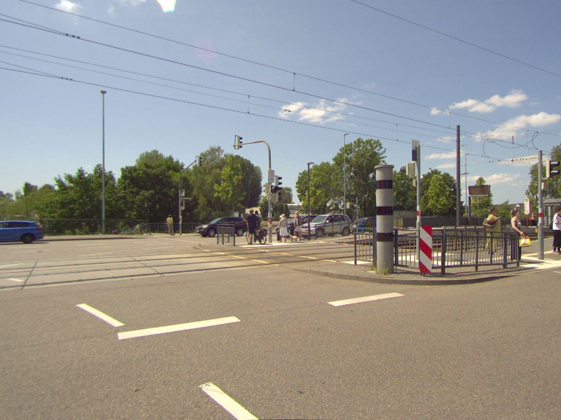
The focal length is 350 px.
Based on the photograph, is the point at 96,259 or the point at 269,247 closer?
the point at 96,259

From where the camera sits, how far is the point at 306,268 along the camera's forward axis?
8.40m

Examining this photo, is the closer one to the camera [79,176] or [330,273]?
[330,273]

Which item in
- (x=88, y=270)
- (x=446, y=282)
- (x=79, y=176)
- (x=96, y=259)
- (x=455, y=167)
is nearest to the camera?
(x=446, y=282)

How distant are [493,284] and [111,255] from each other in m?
11.2

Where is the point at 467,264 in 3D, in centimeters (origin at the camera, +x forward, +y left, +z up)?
(916, -504, -140)

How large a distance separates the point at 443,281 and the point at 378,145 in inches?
2421

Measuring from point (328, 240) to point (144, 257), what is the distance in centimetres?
923

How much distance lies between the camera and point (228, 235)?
655 inches

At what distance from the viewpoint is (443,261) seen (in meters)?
9.39

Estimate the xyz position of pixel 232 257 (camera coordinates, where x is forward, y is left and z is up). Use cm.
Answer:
(1081, 150, -144)

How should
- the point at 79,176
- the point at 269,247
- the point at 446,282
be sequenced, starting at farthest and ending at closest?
1. the point at 79,176
2. the point at 269,247
3. the point at 446,282

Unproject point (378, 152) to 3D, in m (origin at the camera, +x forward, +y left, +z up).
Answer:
(65.71, -18.77, 10.56)

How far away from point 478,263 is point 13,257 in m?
14.0

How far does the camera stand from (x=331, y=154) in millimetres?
65996

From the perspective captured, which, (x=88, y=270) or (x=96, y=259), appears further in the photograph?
(x=96, y=259)

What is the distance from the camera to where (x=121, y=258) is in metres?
10.9

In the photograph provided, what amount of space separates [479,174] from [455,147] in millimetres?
41827

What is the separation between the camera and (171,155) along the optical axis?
79269 millimetres

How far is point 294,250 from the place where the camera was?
1280cm

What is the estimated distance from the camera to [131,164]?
59981 millimetres

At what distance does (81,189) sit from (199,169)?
20.9 m

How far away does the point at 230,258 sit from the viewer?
10585mm
